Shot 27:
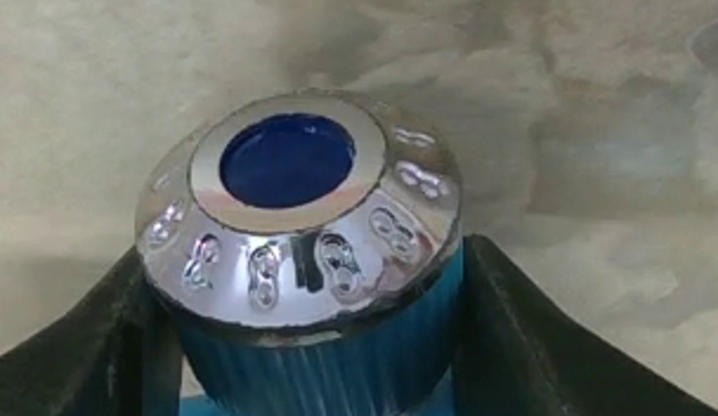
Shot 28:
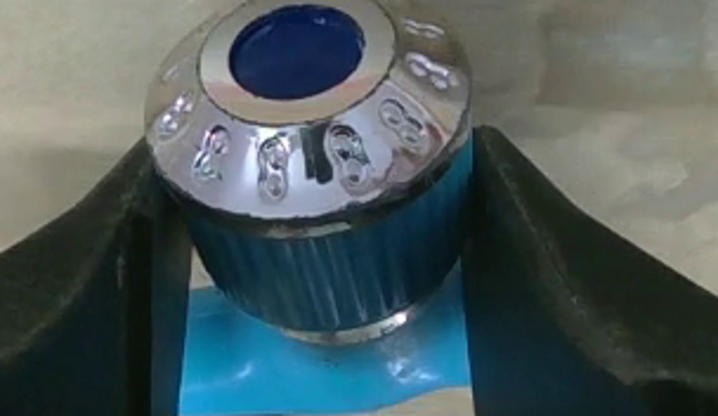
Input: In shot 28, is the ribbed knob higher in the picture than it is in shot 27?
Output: Yes.
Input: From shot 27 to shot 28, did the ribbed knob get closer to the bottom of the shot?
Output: No.
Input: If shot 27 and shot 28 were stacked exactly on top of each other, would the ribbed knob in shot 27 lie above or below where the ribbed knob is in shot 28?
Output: Below.
